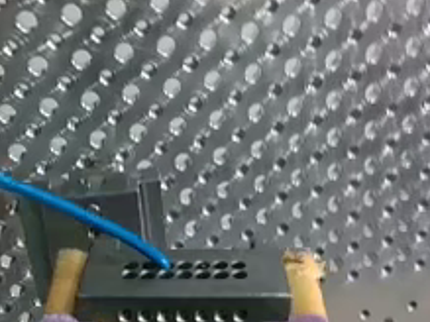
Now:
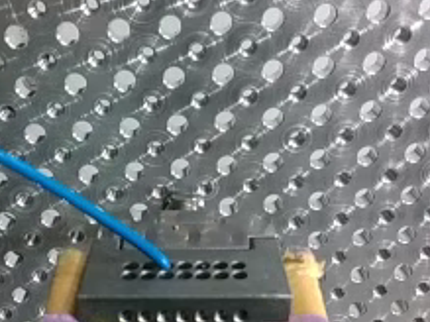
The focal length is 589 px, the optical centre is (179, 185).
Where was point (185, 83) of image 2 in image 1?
[92, 64]
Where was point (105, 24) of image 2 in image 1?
[13, 17]
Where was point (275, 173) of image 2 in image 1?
[181, 135]
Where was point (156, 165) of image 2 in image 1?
[76, 139]
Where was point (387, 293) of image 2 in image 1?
[291, 229]
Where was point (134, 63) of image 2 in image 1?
[44, 49]
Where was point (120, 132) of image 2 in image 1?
[41, 112]
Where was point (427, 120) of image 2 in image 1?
[303, 77]
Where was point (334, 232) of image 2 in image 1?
[239, 181]
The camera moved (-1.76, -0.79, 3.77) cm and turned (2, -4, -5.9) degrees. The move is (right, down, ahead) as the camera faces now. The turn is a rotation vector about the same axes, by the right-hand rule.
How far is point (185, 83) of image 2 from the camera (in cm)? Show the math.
Same point in image 1: (92, 64)
Lens distortion: small
Corrected for the turn = (92, 64) rotated by (-2, 4, 5.9) degrees = (146, 80)
Parallax in x = 146 - 185 = -39 px
Pixels from centre = 146 - 179 = -33 px
Depth = (focal length * move right - pixels from centre * move ahead) / parallax = (589 * (-1.76) - (-33) * 3.77) / (-39) = (-1036.64 - (-124.41)) / (-39) = -912.23 / (-39) = 23.4 cm
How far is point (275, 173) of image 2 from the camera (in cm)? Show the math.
Same point in image 1: (181, 135)
Lens distortion: small
Corrected for the turn = (181, 135) rotated by (-2, 4, 5.9) degrees = (226, 158)
Parallax in x = 226 - 275 = -49 px
Pixels from centre = 226 - 179 = 47 px
Depth = (focal length * move right - pixels from centre * move ahead) / parallax = (589 * (-1.76) - 47 * 3.77) / (-49) = (-1036.64 - 177.19) / (-49) = -1213.83 / (-49) = 24.8 cm
